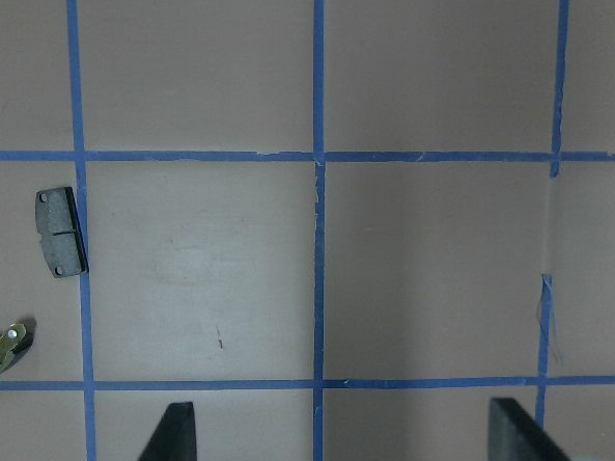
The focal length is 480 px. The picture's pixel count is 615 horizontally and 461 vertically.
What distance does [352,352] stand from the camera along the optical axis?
1.666 ft

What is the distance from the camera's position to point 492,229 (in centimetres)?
50.1

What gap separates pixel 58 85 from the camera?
47.1 cm

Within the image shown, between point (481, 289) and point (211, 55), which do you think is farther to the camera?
point (481, 289)

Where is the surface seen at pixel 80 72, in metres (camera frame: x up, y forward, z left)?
(0.155, 0.471, 0.223)

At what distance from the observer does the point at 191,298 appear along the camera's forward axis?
0.496 metres

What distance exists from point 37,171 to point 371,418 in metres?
0.429

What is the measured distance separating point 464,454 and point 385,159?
0.331 metres

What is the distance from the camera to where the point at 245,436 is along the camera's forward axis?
512 mm

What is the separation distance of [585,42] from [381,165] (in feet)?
0.782

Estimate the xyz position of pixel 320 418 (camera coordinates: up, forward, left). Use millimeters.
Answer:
(-202, 513, -14)

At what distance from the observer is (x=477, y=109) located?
1.605 feet

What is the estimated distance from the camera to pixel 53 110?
473 millimetres

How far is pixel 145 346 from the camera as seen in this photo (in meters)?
0.499

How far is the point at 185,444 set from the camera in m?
0.131

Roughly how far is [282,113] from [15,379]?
1.286 feet

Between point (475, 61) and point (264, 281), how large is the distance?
307 mm

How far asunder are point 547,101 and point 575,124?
3.8 centimetres

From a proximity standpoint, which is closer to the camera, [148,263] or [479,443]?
[148,263]

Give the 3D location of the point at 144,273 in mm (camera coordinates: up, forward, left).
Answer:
(-44, 492, 167)
